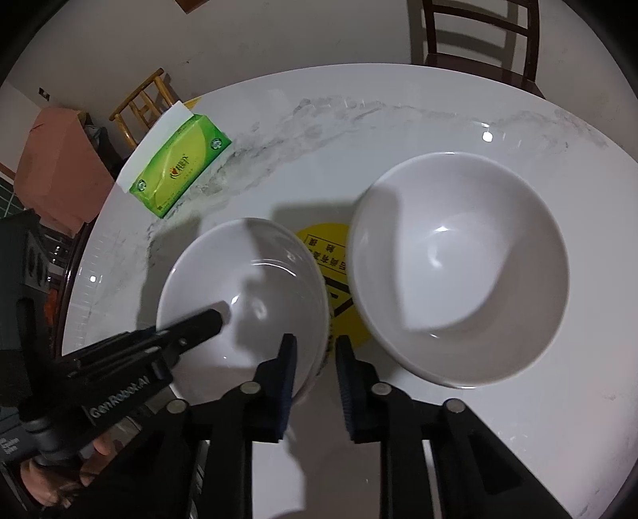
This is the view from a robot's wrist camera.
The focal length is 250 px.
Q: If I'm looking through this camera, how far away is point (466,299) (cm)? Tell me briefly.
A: 13.6 centimetres, roughly.
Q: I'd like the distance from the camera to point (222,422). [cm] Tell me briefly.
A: Approximately 5.8 centimetres.
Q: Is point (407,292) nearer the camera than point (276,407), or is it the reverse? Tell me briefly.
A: Point (276,407) is the nearer one.
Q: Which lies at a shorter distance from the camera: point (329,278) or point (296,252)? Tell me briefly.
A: Point (296,252) is the nearer one.
